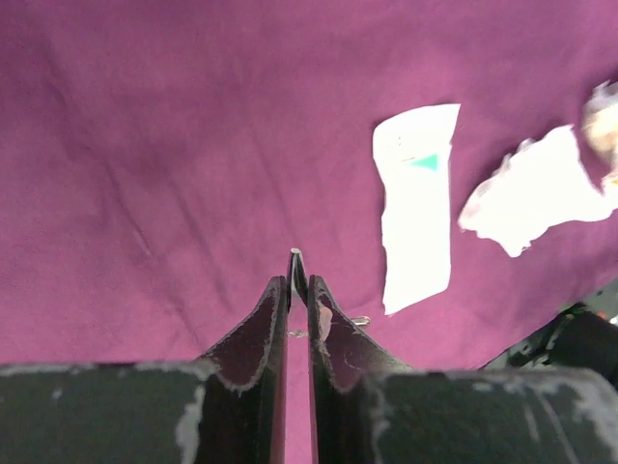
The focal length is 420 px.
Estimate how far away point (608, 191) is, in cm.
29.9
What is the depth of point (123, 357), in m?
0.208
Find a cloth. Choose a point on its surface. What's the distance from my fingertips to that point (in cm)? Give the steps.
Where the fingertips would meet: at (297, 285), depth ~ 14.9 cm
Cloth: at (536, 195), depth ~ 26.4 cm
Forward = object depth - fingertip depth = 26.4 - 14.9 = 11.5 cm
Right of the fingertips ~ 15.0 cm
Down from the fingertips ~ -4.2 cm
Distance = sqrt(forward**2 + right**2 + down**2) = sqrt(11.5**2 + 15.0**2 + (-4.2)**2) = 19.4 cm
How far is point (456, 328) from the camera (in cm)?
32.5
